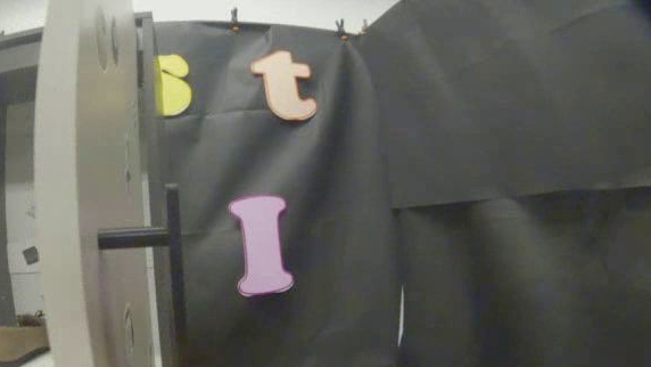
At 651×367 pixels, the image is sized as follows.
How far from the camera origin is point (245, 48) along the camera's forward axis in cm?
61.0

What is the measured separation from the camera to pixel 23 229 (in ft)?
0.792

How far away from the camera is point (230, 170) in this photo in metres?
0.535

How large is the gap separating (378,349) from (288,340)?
0.166 m

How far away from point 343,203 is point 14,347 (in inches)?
20.02

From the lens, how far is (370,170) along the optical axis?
2.085ft

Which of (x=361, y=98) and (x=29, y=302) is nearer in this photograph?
(x=29, y=302)

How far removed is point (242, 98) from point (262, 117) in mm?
47

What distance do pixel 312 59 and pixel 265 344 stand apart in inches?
21.41

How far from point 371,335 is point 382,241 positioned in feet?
0.576

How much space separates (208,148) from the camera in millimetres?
530

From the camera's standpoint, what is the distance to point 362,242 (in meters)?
0.596

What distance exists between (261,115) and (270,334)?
384 millimetres

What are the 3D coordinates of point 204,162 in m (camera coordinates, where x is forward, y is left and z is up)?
(0.521, 0.172, 0.037)

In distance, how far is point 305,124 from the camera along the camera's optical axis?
60.6 centimetres

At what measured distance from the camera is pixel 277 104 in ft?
1.924

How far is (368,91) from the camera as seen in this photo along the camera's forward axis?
66.7 centimetres

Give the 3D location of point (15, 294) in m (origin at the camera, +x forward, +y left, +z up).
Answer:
(0.220, 0.257, -0.100)

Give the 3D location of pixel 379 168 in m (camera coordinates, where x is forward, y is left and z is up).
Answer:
(0.643, -0.094, 0.032)
